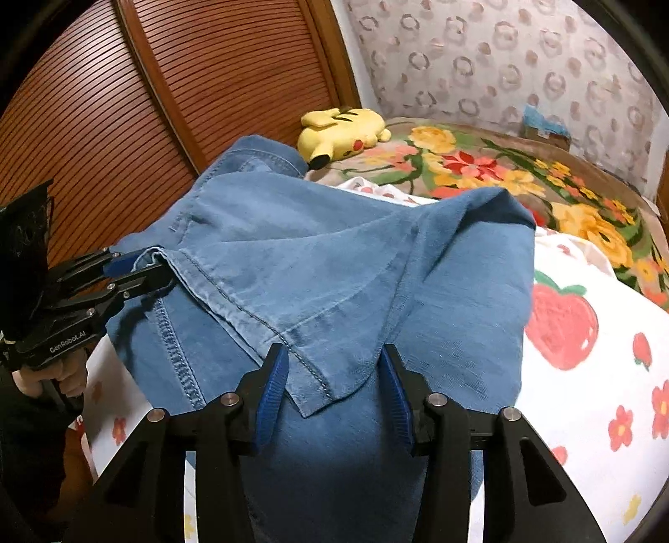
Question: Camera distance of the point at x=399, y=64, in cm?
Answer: 125.2 cm

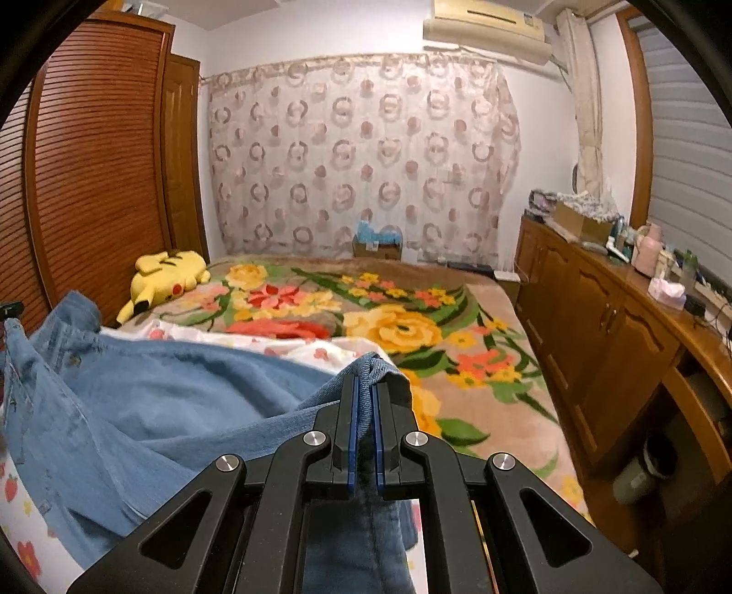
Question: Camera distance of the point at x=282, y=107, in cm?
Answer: 151.5 cm

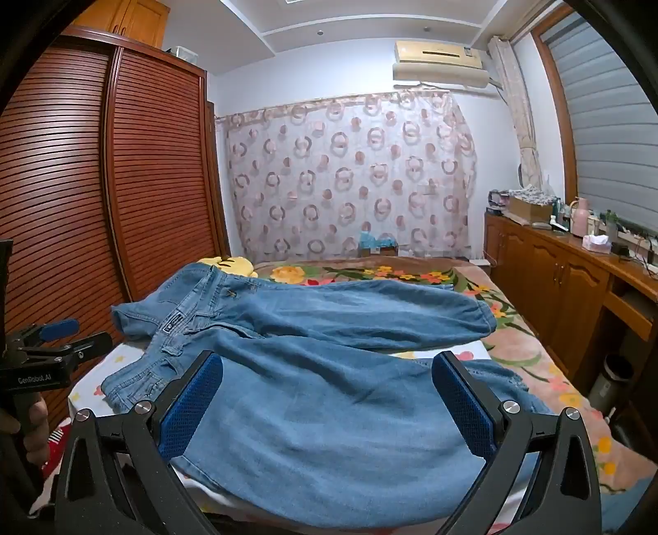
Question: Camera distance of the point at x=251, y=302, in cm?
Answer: 54.5 cm

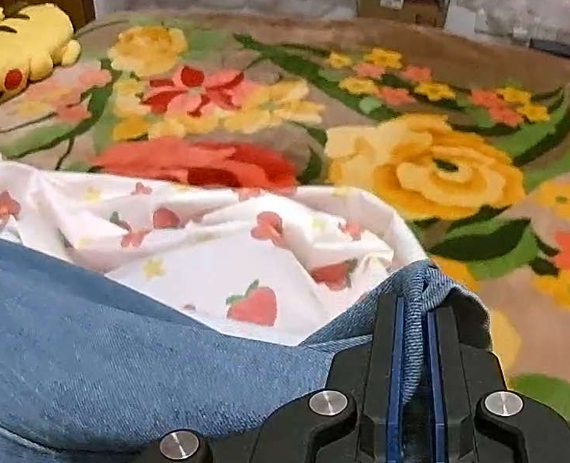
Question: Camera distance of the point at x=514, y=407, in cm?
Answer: 7.9 cm

